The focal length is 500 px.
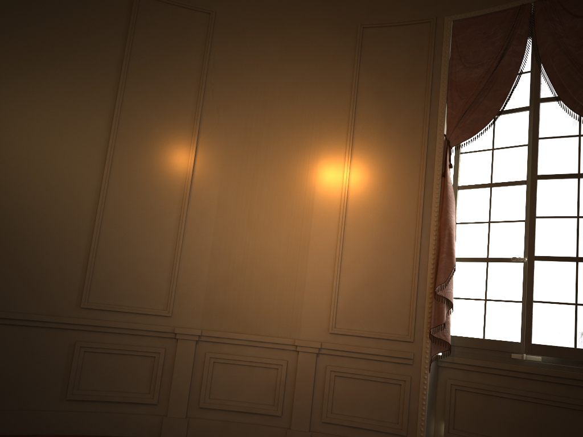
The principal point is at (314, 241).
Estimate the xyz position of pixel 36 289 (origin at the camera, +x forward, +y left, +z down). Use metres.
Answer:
(3.91, 2.15, 0.37)

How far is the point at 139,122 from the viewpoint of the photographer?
14.3ft

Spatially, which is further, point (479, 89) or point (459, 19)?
point (459, 19)

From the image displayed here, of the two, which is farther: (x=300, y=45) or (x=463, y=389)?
(x=300, y=45)

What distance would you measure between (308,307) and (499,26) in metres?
2.80

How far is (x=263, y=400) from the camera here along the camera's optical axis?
4.18 metres

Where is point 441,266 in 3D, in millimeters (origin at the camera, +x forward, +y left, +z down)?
(3838, -963, 184)

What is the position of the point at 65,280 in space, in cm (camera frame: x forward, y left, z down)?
(401, 198, 31)

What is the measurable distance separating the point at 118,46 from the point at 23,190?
1.48m

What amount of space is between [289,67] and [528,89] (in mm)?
2075

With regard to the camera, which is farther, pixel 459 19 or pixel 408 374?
pixel 459 19

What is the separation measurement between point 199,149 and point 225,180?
1.18 ft

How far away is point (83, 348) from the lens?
3997 millimetres

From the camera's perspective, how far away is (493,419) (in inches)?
150

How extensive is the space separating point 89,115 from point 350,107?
7.30 ft

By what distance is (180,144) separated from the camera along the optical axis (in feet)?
14.6

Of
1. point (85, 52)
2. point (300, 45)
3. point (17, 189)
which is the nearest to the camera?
point (17, 189)

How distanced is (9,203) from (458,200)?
3.58 metres

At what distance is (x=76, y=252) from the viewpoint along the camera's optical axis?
160 inches

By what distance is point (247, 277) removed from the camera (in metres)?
4.35

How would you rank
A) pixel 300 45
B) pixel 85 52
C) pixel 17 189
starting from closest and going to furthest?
pixel 17 189 < pixel 85 52 < pixel 300 45

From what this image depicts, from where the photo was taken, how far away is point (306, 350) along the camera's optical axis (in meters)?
4.15

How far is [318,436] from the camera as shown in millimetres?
4046
